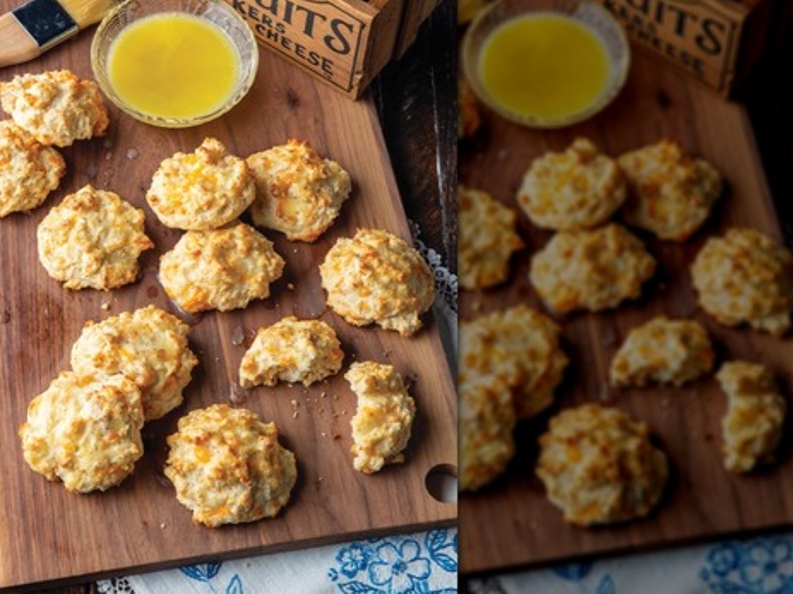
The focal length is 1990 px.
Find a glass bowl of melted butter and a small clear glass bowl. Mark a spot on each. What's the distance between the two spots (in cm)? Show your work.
Glass bowl of melted butter: at (173, 57), depth ≈ 123.8 cm
Small clear glass bowl: at (175, 5), depth ≈ 124.2 cm
Offset across the image ≈ 3.2 cm
Depth offset = 124.2 - 123.8 = 0.4 cm
Straight-line distance = √(offset across the image² + depth offset²) = √(3.2² + 0.4²) = 3.2 cm
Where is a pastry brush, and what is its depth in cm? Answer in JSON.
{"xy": [4, 43], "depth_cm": 124.2}
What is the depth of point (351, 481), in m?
1.192
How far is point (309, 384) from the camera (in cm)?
120.2
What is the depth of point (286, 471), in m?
1.182
